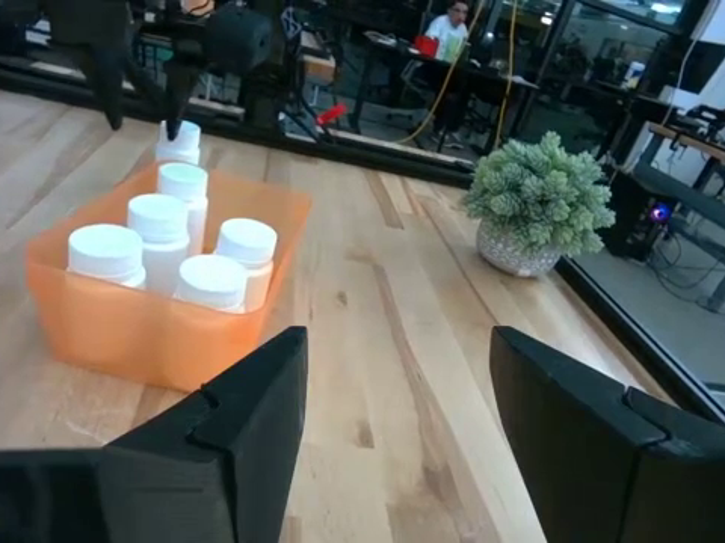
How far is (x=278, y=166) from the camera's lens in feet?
2.122

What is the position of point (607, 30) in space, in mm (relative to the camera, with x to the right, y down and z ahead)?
(1650, -1618, 3262)

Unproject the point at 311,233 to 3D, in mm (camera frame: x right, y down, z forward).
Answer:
(-52, -39, 505)

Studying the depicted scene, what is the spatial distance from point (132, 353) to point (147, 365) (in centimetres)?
1.1

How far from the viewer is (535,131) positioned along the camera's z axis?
3.538 m

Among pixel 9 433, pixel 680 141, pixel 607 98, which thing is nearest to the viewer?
pixel 9 433

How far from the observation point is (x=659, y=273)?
2.981 metres

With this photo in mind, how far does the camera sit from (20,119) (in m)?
0.558

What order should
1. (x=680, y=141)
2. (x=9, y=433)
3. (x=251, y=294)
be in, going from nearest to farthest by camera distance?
1. (x=9, y=433)
2. (x=251, y=294)
3. (x=680, y=141)

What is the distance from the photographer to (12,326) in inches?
11.47

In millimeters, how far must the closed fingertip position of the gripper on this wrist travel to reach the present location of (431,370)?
261

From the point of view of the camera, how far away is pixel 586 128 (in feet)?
11.138

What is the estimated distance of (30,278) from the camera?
0.246m

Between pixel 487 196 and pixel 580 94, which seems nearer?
pixel 487 196

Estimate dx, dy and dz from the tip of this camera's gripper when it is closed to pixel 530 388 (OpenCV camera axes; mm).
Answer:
(18, 2, -24)

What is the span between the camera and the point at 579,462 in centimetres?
7.1

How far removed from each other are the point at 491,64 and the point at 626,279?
1.669 metres

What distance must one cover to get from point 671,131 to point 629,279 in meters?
0.835

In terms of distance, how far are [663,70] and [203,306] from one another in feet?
12.665

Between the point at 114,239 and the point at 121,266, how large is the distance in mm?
19

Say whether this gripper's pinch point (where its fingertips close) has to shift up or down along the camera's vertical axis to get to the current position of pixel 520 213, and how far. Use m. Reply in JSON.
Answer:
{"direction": "up", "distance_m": 0.075}

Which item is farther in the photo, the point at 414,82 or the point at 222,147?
the point at 414,82

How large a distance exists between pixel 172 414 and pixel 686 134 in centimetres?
305.0

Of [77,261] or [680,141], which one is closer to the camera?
[77,261]

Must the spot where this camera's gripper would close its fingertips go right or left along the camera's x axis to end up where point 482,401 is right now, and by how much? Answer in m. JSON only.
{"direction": "right", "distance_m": 0.074}

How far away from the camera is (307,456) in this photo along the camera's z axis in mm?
267

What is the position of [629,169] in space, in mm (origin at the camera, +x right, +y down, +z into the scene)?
(1741, -665, 3180)
